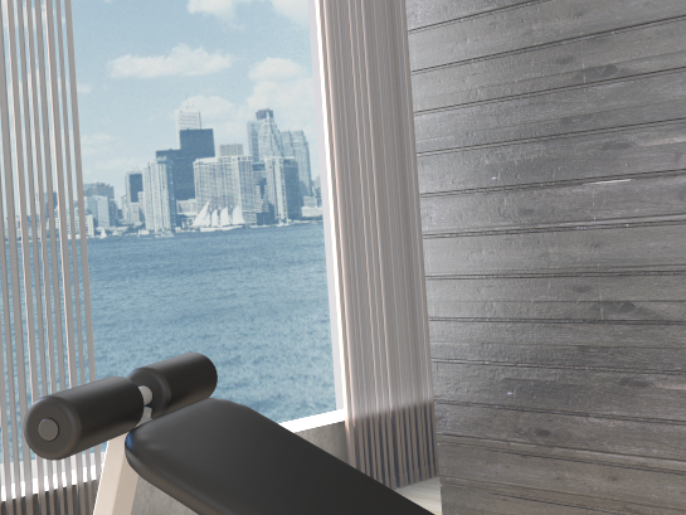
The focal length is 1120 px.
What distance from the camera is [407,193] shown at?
159 inches

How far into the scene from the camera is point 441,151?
3.34 metres

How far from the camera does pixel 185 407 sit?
5.41 ft

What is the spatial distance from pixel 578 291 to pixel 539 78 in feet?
1.95

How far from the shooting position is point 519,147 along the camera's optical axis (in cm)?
311

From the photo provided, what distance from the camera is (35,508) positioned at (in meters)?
3.15

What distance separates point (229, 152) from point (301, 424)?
2899 centimetres

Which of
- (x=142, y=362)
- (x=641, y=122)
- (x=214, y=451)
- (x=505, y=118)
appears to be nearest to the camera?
(x=214, y=451)

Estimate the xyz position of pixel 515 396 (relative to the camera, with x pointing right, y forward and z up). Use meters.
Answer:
(0.49, 3.19, -0.39)

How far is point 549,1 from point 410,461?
177 centimetres

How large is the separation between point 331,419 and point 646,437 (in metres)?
1.35

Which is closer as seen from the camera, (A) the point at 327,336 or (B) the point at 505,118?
(B) the point at 505,118

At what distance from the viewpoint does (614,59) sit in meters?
2.85

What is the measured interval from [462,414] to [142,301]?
96.2 feet

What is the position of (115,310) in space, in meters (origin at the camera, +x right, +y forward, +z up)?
(-6.40, 31.89, -1.47)

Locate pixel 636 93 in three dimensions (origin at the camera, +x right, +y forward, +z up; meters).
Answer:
(0.75, 2.81, 0.42)

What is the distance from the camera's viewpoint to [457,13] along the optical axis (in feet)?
10.6

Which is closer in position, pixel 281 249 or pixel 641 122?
pixel 641 122

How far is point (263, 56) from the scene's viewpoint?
32.6 meters

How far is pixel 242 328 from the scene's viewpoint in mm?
32621

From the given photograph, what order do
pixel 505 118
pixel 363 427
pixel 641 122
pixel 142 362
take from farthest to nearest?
pixel 142 362, pixel 363 427, pixel 505 118, pixel 641 122

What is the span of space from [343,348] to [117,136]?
28955mm
